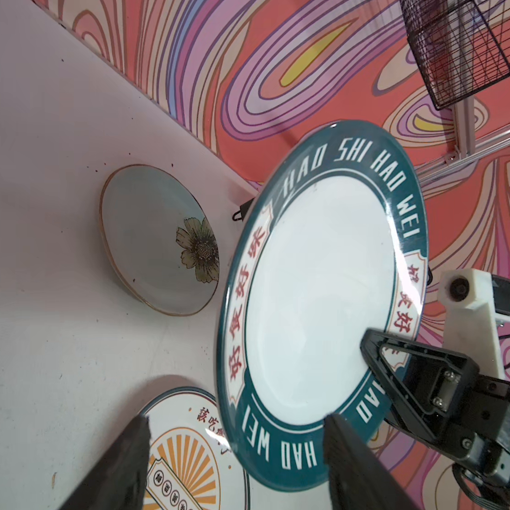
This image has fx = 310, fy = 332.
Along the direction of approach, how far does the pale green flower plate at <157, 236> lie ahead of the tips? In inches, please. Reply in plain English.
Only counting the approach direction, the pale green flower plate at <157, 236> is forward of the fingertip plane by 12.6 inches.
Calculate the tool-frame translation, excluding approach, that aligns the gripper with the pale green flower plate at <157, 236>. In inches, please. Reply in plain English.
To center the pale green flower plate at <157, 236> on the tool axis, the gripper moves 4.2 inches left and 2.9 inches down.
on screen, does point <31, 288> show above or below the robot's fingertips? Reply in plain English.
Point <31, 288> appears above the robot's fingertips in the picture.
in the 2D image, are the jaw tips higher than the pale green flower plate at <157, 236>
No.
